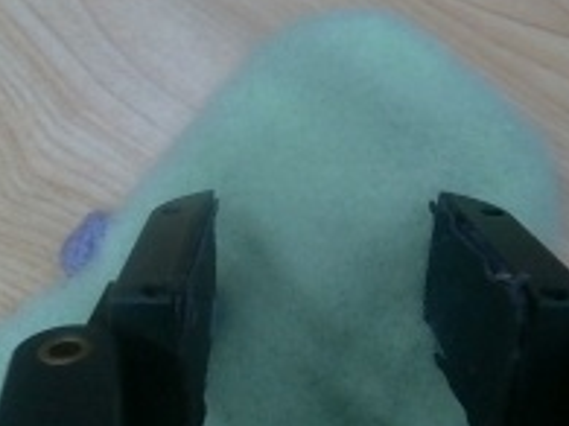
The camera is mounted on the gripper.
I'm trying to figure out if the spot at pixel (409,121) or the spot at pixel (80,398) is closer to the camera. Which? The spot at pixel (80,398).
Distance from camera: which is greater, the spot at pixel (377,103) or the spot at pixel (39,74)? The spot at pixel (39,74).
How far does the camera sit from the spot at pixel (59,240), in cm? About 13 cm.
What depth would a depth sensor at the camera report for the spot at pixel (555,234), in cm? About 13 cm.
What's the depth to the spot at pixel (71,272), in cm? About 12 cm.
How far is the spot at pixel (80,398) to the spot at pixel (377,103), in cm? About 8 cm.
